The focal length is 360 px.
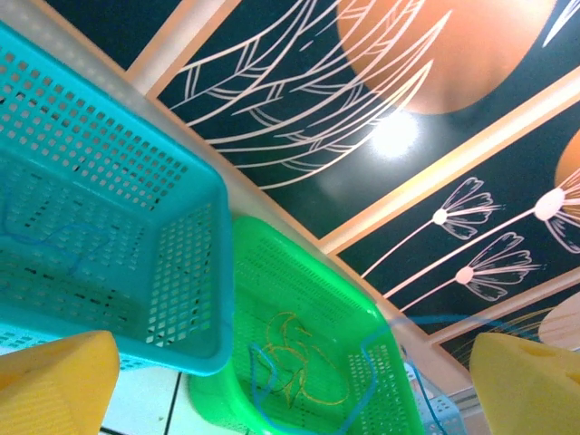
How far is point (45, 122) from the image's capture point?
362 mm

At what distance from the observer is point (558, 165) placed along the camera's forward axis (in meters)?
0.488

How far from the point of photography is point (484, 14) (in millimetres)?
378

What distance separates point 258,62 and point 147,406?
37.3 centimetres

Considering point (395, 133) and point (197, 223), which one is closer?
point (197, 223)

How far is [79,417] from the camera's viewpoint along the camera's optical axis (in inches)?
3.10

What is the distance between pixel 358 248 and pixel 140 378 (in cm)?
36.5

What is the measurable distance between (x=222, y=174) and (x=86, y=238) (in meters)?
0.187

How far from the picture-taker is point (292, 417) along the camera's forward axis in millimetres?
460

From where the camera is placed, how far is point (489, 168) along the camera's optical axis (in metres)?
0.491

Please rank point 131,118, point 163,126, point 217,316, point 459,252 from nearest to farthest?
point 217,316
point 131,118
point 163,126
point 459,252

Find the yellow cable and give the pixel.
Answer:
[293, 351]

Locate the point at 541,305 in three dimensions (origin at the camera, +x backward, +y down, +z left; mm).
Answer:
(-672, 163, -480)

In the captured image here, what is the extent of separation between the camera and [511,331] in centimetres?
71.9

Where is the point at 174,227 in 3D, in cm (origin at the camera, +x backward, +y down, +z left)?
(-43.9, 1.0, 14.0)

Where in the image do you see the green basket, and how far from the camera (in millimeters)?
[309, 291], 572 millimeters

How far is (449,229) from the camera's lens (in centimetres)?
55.7

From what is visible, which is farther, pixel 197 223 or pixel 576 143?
pixel 576 143

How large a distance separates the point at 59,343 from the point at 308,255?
465 millimetres
